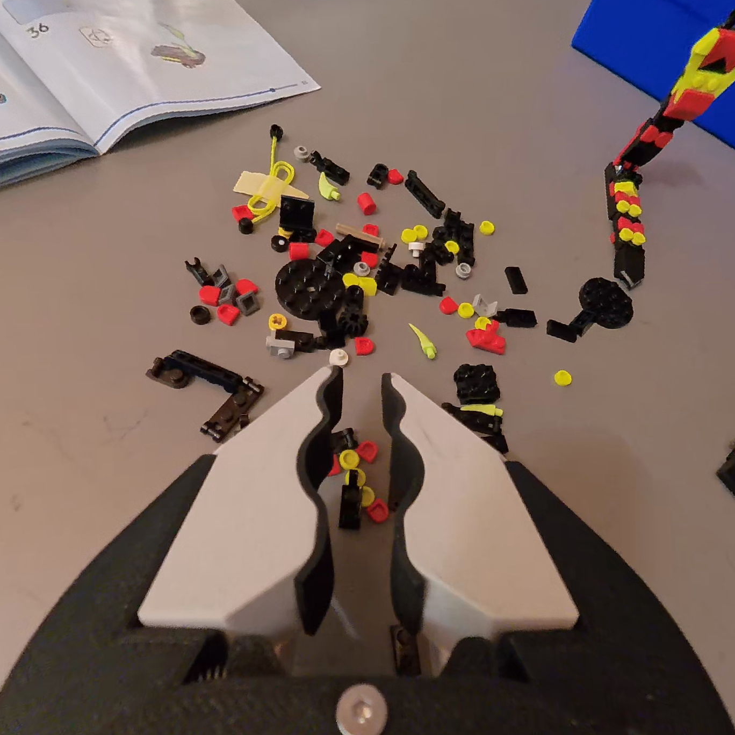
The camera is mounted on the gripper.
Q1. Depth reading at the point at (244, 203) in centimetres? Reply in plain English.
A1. Roughly 22.1 cm.

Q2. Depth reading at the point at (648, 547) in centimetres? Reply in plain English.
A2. Roughly 18.2 cm.

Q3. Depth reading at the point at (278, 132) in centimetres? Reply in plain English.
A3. Roughly 24.2 cm.

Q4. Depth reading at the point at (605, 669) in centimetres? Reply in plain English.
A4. Roughly 5.3 cm.

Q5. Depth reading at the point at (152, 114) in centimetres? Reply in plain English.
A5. Roughly 21.9 cm.

